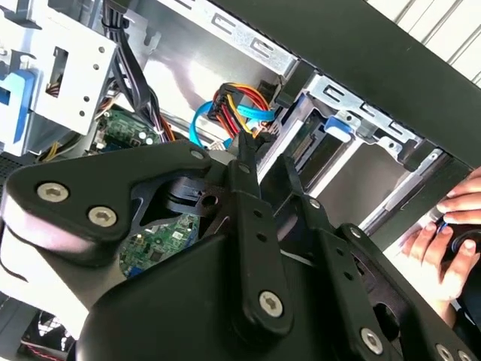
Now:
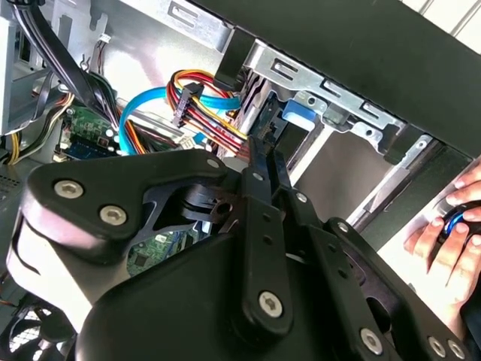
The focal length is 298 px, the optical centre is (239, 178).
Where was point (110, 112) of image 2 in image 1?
[155, 117]
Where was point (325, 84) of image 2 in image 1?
[364, 106]
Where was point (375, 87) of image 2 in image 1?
[403, 110]
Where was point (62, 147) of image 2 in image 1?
[98, 146]
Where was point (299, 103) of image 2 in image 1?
[339, 119]
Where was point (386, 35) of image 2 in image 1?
[415, 72]
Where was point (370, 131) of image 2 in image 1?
[392, 144]
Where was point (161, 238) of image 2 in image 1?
[178, 235]
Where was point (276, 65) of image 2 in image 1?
[328, 90]
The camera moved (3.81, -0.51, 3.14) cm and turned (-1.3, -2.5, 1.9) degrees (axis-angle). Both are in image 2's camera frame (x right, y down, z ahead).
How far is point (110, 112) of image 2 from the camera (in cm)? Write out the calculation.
In image 1: (155, 117)
Lens distortion: small
Without the rotation = (155, 117) rotated by (1.3, 2.5, -1.9) degrees = (166, 113)
Parallax in x = 166 - 110 = 56 px
Pixels from centre = 166 - 239 = -73 px
Depth = (focal length × move right - pixels from centre × move ahead) / parallax = (298 × 3.81 - (-73) × 3.14) / 56 = (1135.38 - (-229.22)) / 56 = 1364.6 / 56 = 24.4 cm
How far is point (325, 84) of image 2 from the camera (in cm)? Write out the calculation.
In image 1: (364, 106)
Lens distortion: small
Without the rotation = (364, 106) rotated by (1.3, 2.5, -1.9) degrees = (378, 93)
Parallax in x = 378 - 325 = 53 px
Pixels from centre = 378 - 239 = 139 px
Depth = (focal length × move right - pixels from centre × move ahead) / parallax = (298 × 3.81 - 139 × 3.14) / 53 = (1135.38 - 436.46) / 53 = 698.92 / 53 = 13.2 cm
